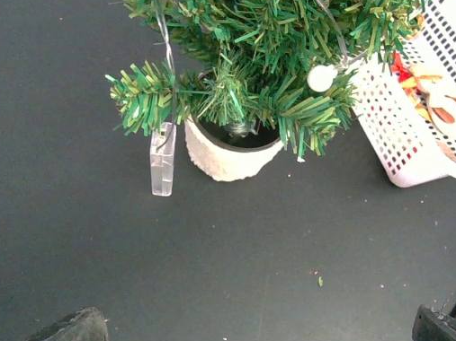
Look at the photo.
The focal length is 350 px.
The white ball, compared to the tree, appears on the right side in the image.
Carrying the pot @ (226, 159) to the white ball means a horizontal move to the right in the frame.
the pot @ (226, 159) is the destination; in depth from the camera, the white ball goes farther
